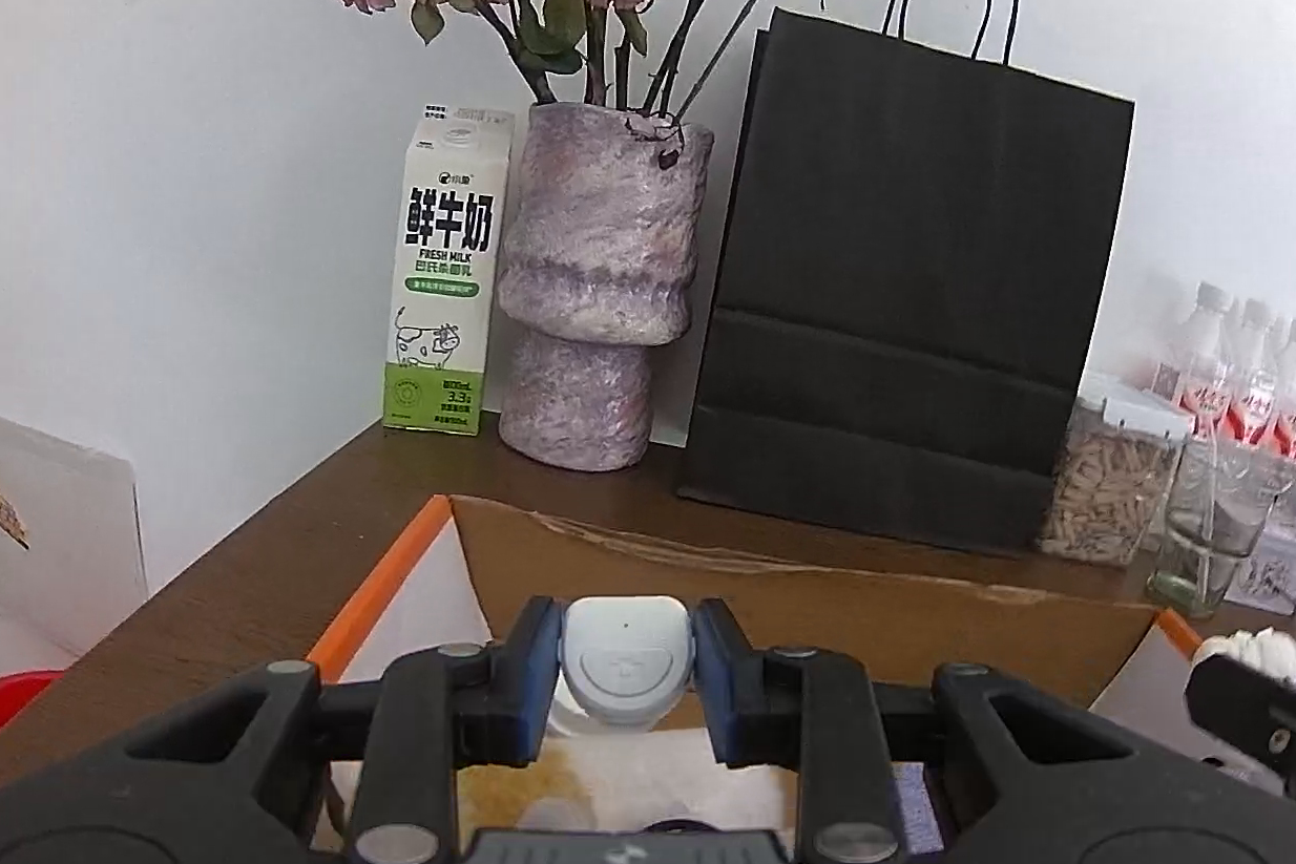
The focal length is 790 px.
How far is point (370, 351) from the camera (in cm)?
65.8
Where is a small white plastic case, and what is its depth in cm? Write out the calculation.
Position in the image: (626, 651)
Opposite edges: (626, 596), (626, 728)
Size in pixels = 728 - 596 = 132 px
True size ~ 2.2 cm
Distance from the camera = focal length * true size / size in pixels = 790 * 2.2 / 132 = 13.2 cm
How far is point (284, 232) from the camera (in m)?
0.637
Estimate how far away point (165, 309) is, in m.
0.677
